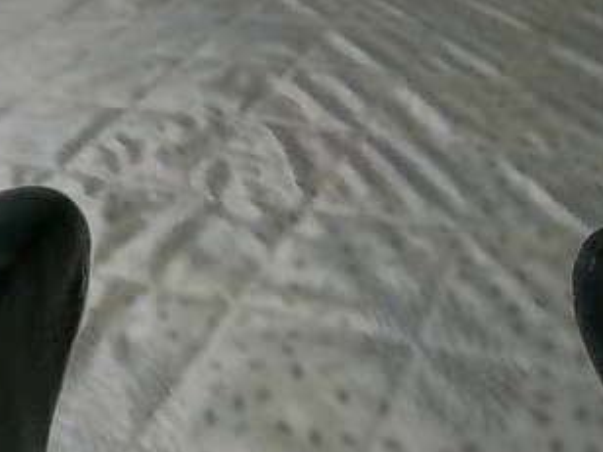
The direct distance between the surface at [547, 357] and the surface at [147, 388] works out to 18 centimetres.
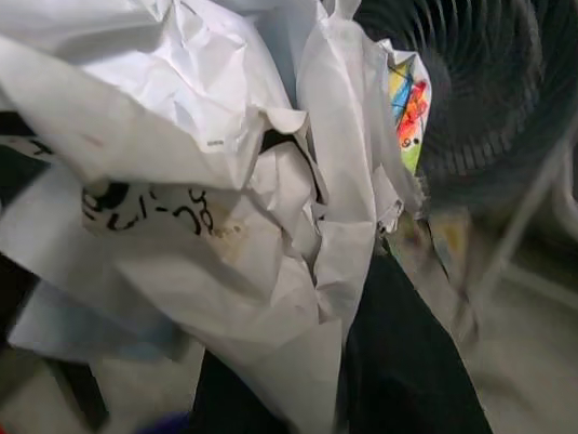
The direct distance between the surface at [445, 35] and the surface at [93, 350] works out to 38 centimetres.
